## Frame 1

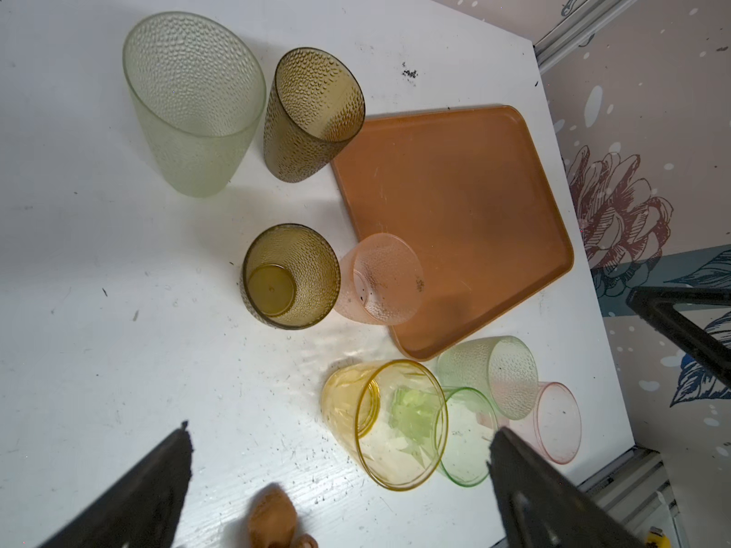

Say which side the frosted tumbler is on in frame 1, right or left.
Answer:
left
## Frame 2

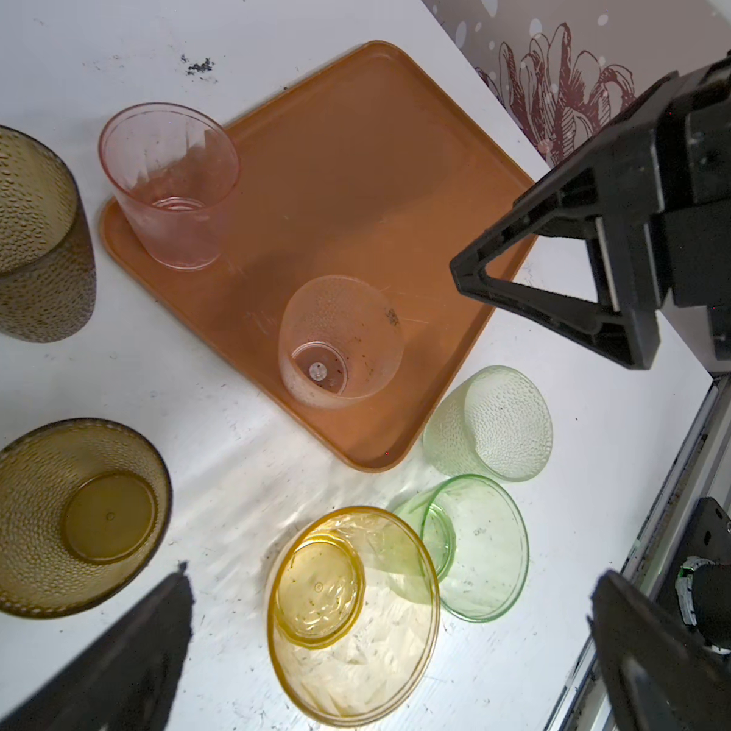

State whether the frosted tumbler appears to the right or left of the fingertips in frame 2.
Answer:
left
